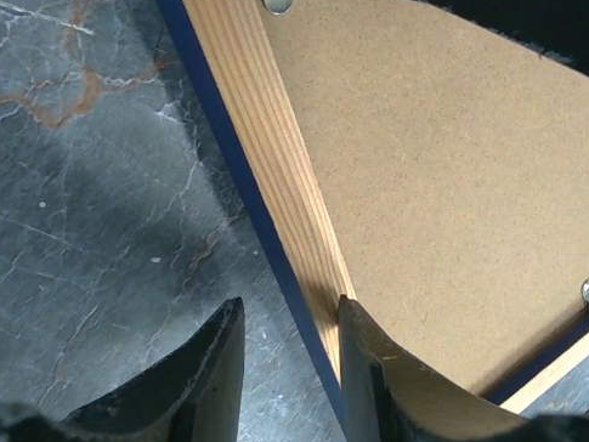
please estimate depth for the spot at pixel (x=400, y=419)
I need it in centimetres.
6.8 cm

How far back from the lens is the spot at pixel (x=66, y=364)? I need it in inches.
5.4 in

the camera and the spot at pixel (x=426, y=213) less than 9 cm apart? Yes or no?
no

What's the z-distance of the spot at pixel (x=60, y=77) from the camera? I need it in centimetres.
11.7 cm

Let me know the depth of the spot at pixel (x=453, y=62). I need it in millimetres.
155 mm

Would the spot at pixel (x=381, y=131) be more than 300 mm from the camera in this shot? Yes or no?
no

